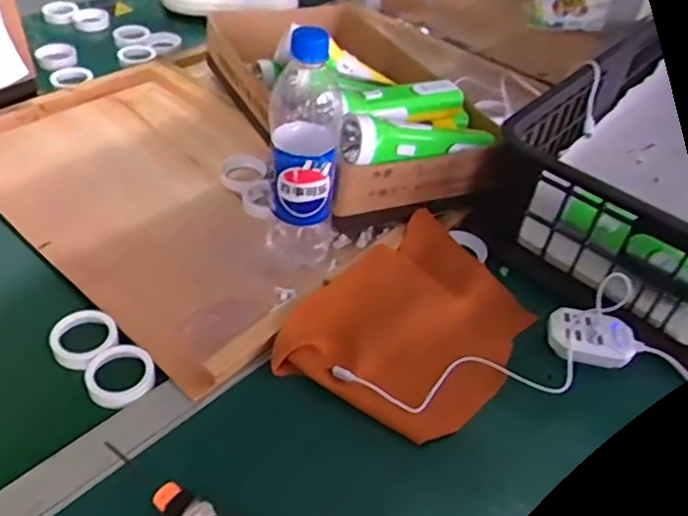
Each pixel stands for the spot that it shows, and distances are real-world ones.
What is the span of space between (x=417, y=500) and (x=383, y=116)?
1.244 feet

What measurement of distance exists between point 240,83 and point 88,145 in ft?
0.66

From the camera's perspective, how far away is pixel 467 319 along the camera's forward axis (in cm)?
61.4

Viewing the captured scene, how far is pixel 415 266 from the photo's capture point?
0.64 m

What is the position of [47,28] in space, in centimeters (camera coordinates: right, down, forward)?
(-47.4, -36.7, 101.3)

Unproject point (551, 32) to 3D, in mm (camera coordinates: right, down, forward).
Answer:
(404, -440, 1235)

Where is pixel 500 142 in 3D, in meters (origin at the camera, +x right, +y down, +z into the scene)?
(0.155, -0.115, 0.629)

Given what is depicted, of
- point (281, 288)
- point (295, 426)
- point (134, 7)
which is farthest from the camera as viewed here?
point (134, 7)

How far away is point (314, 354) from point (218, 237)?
173 mm

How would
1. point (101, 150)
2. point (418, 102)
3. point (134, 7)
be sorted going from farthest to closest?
point (134, 7)
point (101, 150)
point (418, 102)

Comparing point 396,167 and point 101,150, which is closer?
point 396,167

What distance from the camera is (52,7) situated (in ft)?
3.45

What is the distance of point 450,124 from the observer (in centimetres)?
71.6

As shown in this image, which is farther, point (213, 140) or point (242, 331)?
point (213, 140)

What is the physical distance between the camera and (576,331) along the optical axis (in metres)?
0.58

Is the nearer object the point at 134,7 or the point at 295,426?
the point at 295,426

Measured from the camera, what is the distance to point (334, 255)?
2.164 feet

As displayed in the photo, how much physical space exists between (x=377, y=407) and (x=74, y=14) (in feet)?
2.92

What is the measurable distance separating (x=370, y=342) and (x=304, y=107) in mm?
214

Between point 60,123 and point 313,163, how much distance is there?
0.43 metres

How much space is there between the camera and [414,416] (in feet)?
1.70

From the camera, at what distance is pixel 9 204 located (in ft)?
2.21

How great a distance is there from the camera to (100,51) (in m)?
0.99
